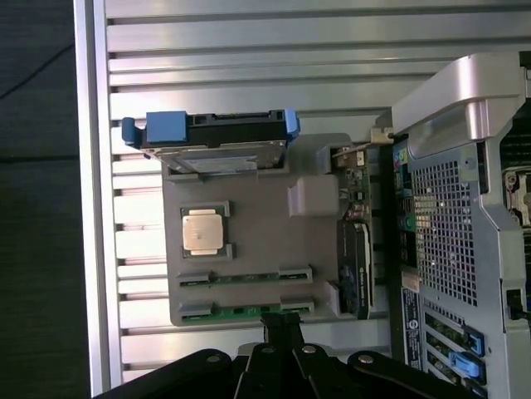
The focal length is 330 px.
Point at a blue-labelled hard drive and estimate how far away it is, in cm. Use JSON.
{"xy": [203, 143], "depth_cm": 22.3}
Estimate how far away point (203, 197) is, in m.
0.368
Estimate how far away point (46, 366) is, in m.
1.192
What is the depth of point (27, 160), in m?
1.219
